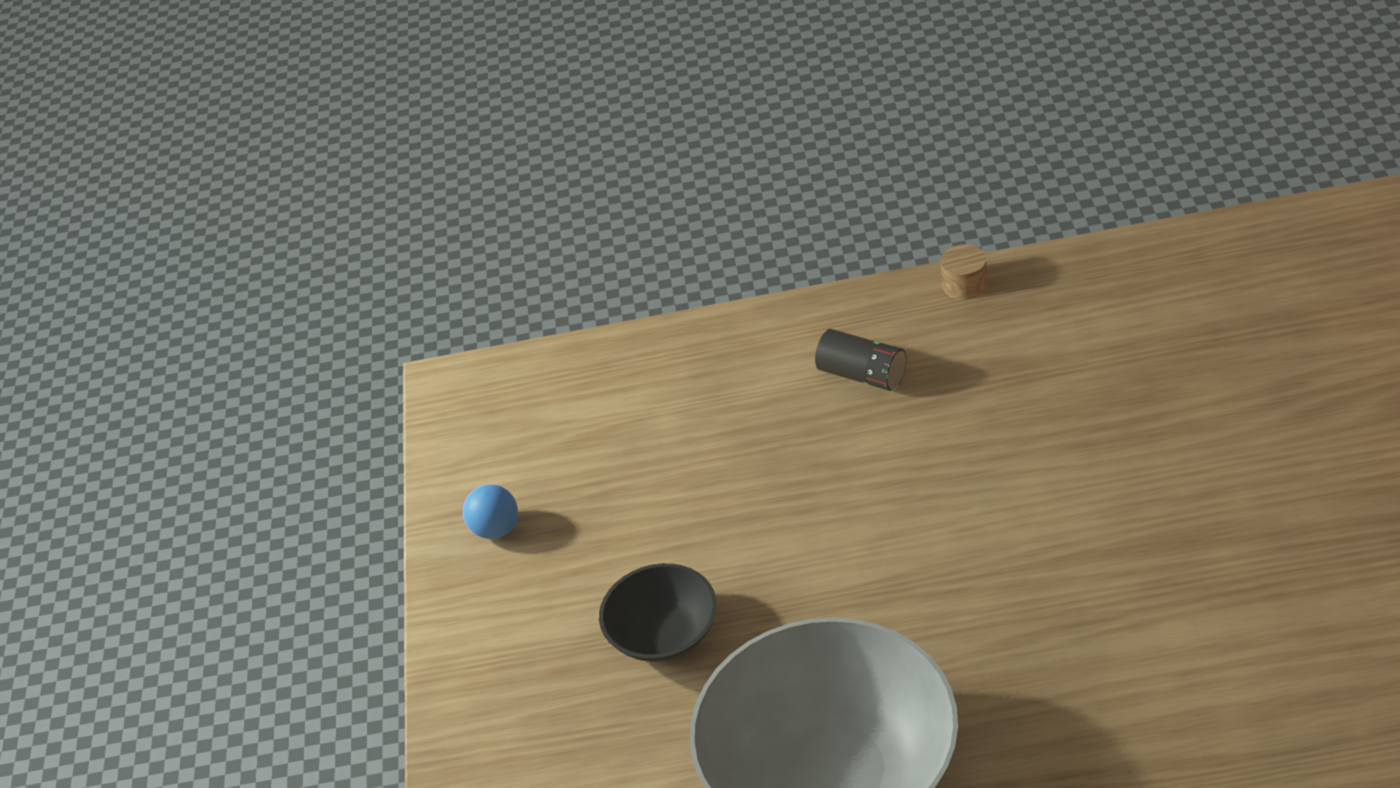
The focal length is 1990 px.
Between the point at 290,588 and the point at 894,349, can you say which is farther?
the point at 290,588

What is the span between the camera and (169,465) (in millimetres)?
2780

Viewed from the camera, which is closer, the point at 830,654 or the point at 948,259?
the point at 830,654

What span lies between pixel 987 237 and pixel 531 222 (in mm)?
694

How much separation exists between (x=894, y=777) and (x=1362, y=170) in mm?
1861

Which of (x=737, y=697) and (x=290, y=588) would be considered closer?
(x=737, y=697)

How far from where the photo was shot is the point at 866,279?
1.587 m

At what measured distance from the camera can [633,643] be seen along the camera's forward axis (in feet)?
4.460

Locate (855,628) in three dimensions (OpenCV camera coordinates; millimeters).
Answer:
(100, 151, 1285)

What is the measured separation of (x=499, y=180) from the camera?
3.118 metres

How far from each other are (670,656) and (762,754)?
0.094 metres

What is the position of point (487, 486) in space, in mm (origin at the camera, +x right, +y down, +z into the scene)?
(-154, 67, 1439)

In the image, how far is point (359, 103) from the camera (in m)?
3.322

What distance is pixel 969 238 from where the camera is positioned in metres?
2.855

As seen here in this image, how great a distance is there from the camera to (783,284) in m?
2.847

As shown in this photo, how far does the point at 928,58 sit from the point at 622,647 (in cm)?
200.0

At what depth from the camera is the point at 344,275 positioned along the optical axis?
118.62 inches
